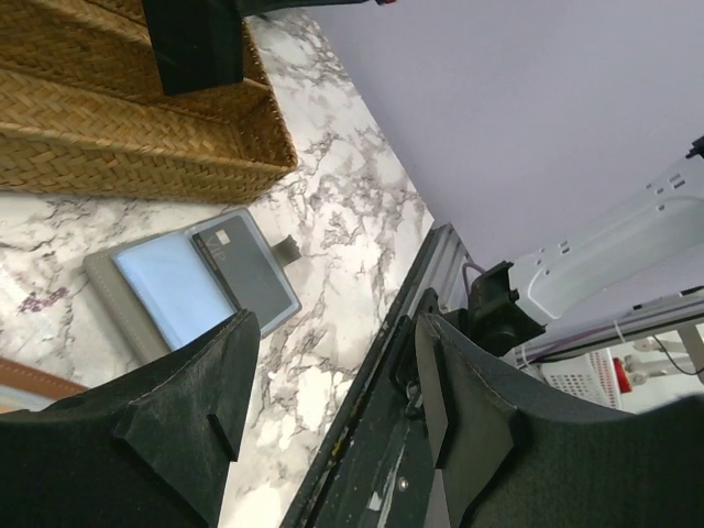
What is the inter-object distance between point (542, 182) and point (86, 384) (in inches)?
26.79

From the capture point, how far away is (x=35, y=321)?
0.224 m

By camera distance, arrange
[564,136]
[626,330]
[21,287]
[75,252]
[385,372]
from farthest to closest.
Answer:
[626,330]
[564,136]
[385,372]
[75,252]
[21,287]

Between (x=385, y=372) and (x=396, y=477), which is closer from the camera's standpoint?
(x=396, y=477)

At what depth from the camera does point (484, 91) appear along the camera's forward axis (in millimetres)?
664

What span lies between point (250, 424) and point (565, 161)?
0.613m

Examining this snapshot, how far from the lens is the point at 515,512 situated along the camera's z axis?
6.7 centimetres

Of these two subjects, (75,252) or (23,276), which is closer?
(23,276)

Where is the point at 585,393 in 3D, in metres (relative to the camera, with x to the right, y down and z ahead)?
(0.473, 0.255, 0.879)

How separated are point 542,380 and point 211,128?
819 millimetres

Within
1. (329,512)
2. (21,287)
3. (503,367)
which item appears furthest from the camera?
(329,512)

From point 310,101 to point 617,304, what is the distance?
2.019 feet

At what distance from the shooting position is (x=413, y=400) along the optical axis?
18.18 inches

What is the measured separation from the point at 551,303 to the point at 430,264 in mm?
253

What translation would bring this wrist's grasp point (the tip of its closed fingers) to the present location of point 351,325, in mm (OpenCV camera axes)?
(2, 39, 298)

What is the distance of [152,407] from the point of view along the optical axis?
7.5 centimetres

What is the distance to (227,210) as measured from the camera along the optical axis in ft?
1.198

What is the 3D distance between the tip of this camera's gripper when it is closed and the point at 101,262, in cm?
17.3

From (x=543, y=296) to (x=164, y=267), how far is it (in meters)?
0.346

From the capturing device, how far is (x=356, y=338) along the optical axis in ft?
1.465

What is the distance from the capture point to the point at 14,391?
19.9 cm

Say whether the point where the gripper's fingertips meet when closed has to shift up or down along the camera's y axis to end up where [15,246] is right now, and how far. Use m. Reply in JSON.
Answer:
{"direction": "up", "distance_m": 0.031}

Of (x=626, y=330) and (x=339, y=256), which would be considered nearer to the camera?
(x=339, y=256)

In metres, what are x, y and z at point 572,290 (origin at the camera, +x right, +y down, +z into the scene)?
(0.212, 0.021, 0.420)

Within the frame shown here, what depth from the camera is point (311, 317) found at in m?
0.402

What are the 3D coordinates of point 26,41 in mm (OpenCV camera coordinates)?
(-188, -130, 244)

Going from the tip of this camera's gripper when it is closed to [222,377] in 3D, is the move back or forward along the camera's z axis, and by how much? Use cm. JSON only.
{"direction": "back", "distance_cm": 3.5}
